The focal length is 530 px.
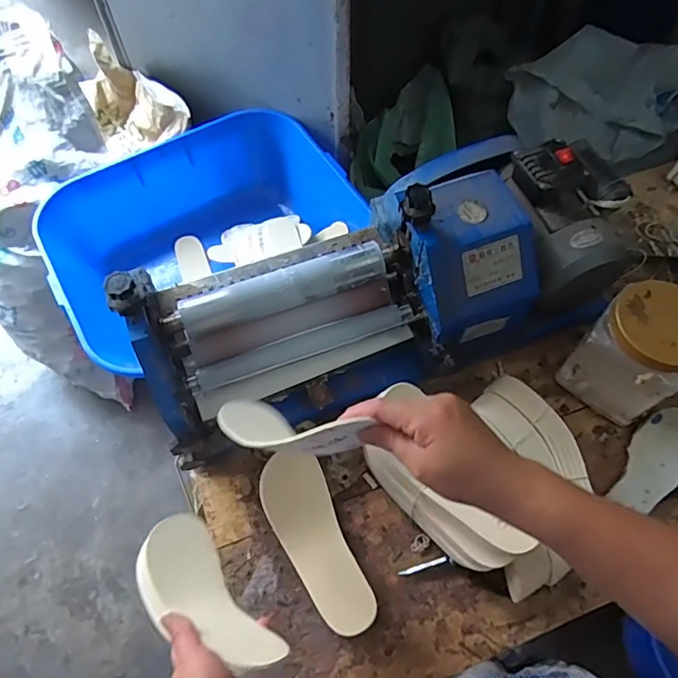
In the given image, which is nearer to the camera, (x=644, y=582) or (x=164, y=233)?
(x=644, y=582)

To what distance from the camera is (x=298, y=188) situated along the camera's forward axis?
1270mm

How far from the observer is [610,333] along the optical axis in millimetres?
658

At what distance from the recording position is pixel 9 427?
1524 mm

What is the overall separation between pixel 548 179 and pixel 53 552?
1.413 m

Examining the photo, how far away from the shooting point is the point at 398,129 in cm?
178.9

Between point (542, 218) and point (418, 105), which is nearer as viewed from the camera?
point (542, 218)

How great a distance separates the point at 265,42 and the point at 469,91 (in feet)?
2.327

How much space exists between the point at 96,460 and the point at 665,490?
52.73 inches

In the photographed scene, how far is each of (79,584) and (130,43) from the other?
1325 mm

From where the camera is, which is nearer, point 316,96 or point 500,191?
point 500,191

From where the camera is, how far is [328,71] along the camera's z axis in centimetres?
104.6

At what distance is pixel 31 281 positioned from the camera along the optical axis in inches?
49.66

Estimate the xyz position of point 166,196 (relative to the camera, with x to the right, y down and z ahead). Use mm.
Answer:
(-398, -329, 1227)

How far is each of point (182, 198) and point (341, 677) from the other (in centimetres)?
102.2

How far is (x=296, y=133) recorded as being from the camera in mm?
1177

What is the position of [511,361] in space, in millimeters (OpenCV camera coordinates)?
(263, 34, 811)

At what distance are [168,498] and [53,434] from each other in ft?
1.239

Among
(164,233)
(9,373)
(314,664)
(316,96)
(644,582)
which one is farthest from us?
(9,373)

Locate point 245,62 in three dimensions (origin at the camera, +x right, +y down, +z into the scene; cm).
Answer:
(-20.6, -60.5, 116.7)

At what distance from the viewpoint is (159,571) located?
545mm

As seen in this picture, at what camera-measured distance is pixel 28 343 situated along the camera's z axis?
4.556 feet

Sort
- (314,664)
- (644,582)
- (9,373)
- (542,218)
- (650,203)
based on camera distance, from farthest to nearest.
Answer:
(9,373) > (650,203) > (542,218) > (314,664) > (644,582)
